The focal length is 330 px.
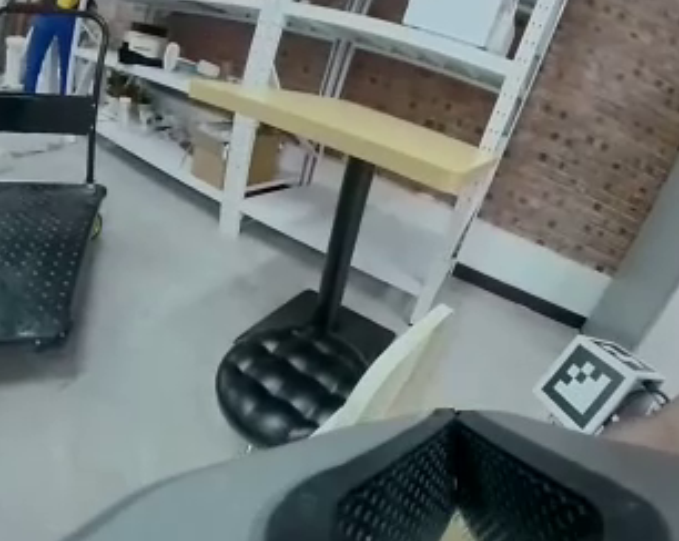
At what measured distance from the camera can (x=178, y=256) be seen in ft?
4.533

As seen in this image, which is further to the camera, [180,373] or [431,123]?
[431,123]

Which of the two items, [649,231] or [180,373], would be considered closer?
[180,373]

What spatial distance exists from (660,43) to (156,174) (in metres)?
2.773

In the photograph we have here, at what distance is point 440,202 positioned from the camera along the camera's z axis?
1.657 meters

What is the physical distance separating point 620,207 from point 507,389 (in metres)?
1.083

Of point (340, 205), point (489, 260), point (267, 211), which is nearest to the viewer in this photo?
point (340, 205)

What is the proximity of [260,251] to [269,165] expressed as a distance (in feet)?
1.455

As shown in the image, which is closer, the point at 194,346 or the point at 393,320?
the point at 194,346

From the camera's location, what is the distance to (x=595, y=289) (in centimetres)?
141.7

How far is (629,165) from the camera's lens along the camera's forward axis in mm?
1147

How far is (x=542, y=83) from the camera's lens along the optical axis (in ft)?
4.026

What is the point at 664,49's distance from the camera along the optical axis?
0.864 metres

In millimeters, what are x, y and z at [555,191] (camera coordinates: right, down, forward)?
(1043, -393, 1376)

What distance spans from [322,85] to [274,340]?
1424 mm

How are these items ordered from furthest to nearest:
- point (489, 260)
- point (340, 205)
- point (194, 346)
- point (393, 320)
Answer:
point (489, 260) > point (393, 320) > point (194, 346) > point (340, 205)

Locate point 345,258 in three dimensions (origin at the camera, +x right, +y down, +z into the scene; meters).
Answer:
(0.014, -0.034, 0.946)

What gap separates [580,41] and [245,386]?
1.853m

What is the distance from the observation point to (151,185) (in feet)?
5.984

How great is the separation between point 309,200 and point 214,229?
468 mm

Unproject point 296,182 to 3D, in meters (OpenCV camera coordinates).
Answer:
(-0.252, -0.485, 1.892)

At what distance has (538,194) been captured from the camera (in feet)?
4.670

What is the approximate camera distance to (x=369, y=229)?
1560 millimetres
